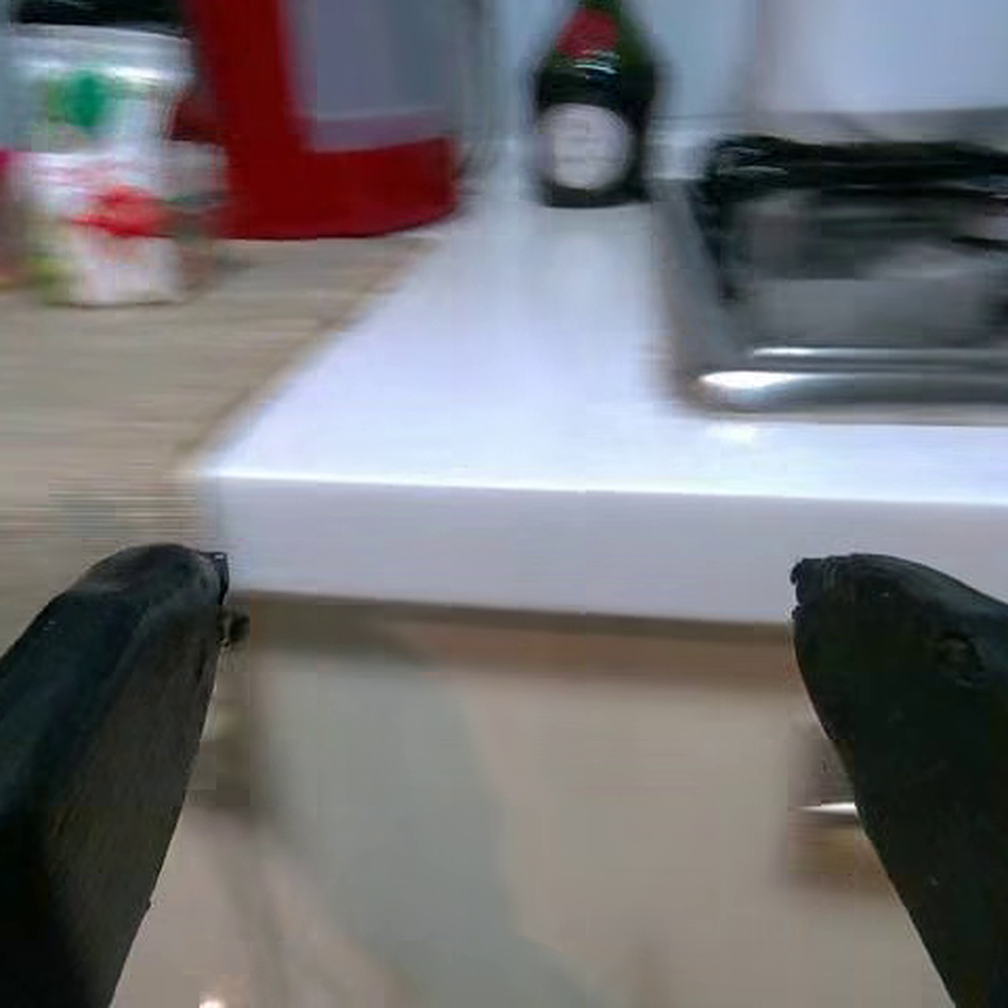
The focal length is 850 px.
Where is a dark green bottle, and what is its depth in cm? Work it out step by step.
Location: (599, 74)
Endpoints: (534, 103), (652, 103)
Size in pixels = 652 - 534 = 118 px
Physical size ≈ 8.2 cm
Distance from the camera = focal length × physical size / size in pixels = 850 × 8.2 / 118 = 59.1 cm
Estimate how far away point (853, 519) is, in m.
0.20
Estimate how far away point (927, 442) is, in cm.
21.2
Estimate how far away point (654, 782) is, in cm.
25.4
